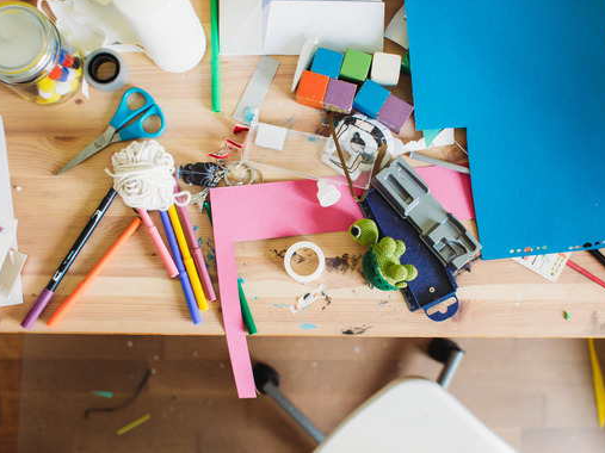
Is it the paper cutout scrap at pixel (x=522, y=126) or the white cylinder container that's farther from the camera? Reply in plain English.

The paper cutout scrap is more distant.

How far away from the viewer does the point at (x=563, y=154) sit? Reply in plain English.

Around 60.4 cm.

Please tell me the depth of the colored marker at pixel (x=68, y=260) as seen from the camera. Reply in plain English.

About 58.8 cm from the camera.

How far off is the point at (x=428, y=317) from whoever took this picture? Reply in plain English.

59.4 cm or so.

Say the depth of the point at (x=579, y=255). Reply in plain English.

I'd estimate 61.1 cm.

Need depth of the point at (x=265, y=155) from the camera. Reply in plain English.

Estimated at 61.4 cm.

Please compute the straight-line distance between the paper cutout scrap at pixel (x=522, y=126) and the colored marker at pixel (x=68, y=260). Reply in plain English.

About 48.7 cm.

